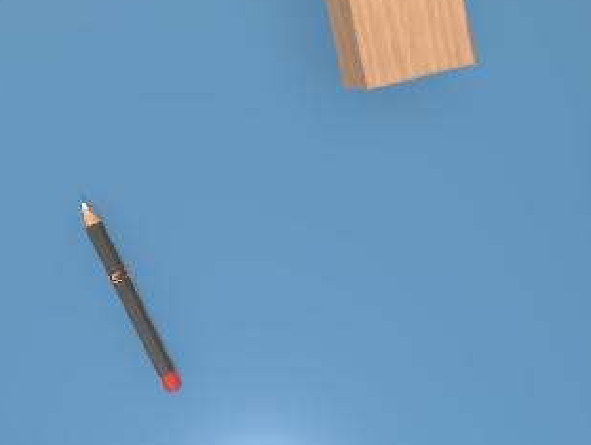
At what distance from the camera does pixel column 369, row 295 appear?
462 mm.
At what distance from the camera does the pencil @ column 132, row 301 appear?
438 mm.
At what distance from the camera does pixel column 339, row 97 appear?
442 mm.
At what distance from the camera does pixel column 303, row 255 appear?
454 mm.
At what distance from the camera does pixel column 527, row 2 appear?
445 mm.
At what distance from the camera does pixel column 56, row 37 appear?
420 mm.
